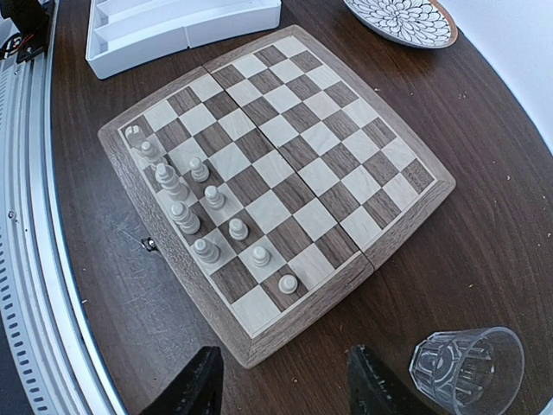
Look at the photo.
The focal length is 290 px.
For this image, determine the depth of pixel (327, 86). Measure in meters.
0.308 meters
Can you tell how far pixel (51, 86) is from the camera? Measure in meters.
0.320 meters
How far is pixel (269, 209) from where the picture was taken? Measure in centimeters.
25.9 centimeters
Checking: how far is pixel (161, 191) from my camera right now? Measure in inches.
10.2 inches
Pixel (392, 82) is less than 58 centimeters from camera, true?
yes
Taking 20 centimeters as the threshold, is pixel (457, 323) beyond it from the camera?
yes
